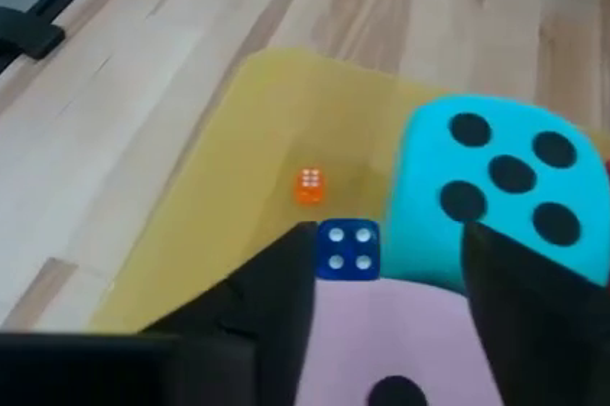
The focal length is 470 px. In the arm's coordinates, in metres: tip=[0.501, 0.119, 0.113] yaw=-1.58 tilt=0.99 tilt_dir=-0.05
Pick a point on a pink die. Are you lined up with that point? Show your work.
Pink die: at (380, 353)
Spot straight below the gripper: (372, 300)
Error right in the picture ≈ 0.002 m
Error up in the picture ≈ -0.016 m
Picture right, in the arm's axes = (cos(yaw), sin(yaw)) = (cos(-1.58), sin(-1.58)) = (-0.009, -1.000)
Picture up, in the arm's axes = (-sin(yaw), cos(yaw)) = (1.000, -0.009)
Move = error right × picture right + error up × picture up = 0.002 × (-0.009, -1.000) + (-0.016) × (1.000, -0.009) = (-0.016, -0.002) m
Goal = tip + move = (0.501, 0.119) + (-0.016, -0.002) = (0.485, 0.117) m
Length of the move = √((-0.016)² + (-0.002)²) = 0.016 m
Lined up (within 0.02 m)? 0.016 < 0.02, so yes
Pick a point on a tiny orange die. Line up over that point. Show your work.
Tiny orange die: at (310, 187)
Spot straight below the gripper: (372, 300)
Error right in the picture ≈ -0.023 m
Error up in the picture ≈ 0.080 m
Picture right, in the arm's axes = (cos(yaw), sin(yaw)) = (cos(-1.58), sin(-1.58)) = (-0.009, -1.000)
Picture up, in the arm's axes = (-sin(yaw), cos(yaw)) = (1.000, -0.009)
Move = error right × picture right + error up × picture up = -0.023 × (-0.009, -1.000) + 0.080 × (1.000, -0.009) = (0.080, 0.022) m
Goal = tip + move = (0.501, 0.119) + (0.080, 0.022) = (0.581, 0.141) m
Length of the move = √(0.080² + 0.022²) = 0.083 m
Already lined up (within 0.02 m)? 0.083 ≥ 0.02, so no
